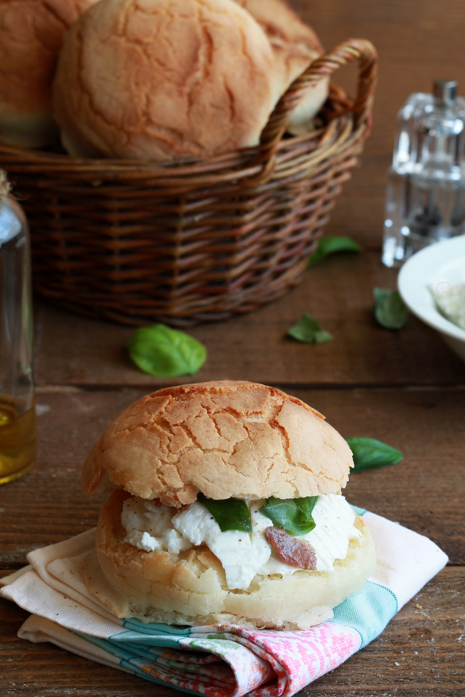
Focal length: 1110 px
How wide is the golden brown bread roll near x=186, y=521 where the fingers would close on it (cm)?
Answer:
10.5
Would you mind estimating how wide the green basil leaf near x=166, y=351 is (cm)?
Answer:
2.7
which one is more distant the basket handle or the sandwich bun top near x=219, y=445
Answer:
basket handle
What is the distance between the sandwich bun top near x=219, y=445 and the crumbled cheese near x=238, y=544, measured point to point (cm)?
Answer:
3.5
